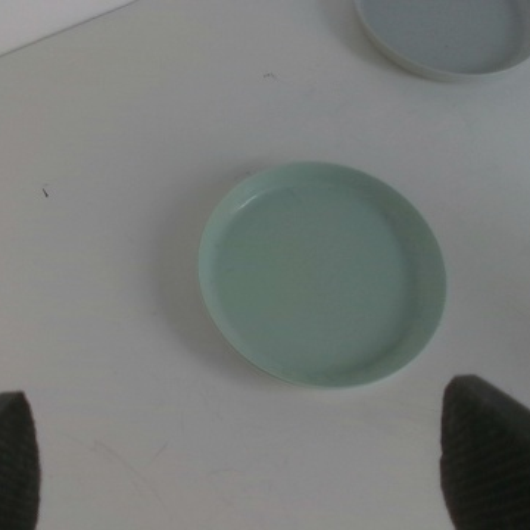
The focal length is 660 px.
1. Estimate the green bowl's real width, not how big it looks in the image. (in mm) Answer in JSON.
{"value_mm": 186}
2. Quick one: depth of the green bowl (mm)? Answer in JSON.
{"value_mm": 531}
